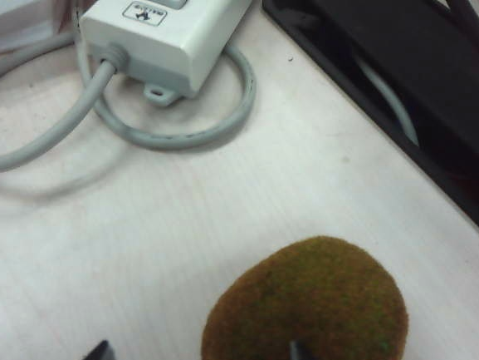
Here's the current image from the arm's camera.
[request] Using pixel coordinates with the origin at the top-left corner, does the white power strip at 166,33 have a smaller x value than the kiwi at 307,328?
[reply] yes
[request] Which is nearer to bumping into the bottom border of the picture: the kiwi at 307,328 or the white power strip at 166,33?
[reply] the kiwi
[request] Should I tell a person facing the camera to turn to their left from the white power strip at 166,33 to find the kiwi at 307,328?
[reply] yes
